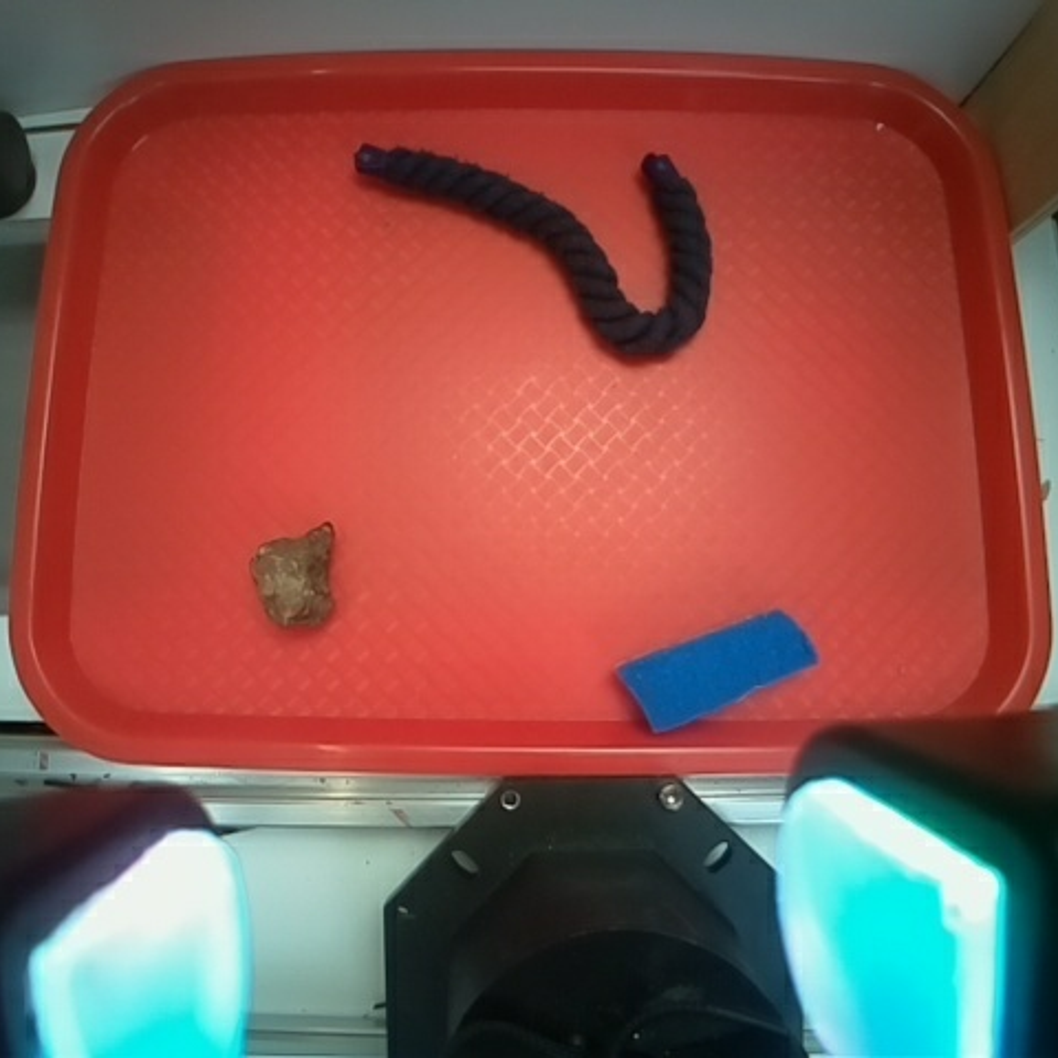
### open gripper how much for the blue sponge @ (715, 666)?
It's about 2.7 centimetres across.

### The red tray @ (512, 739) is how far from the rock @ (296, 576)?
I get 10.0 centimetres.

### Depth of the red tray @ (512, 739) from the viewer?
Roughly 27.5 centimetres.

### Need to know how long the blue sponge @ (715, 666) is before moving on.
I'd say 7.4 centimetres.

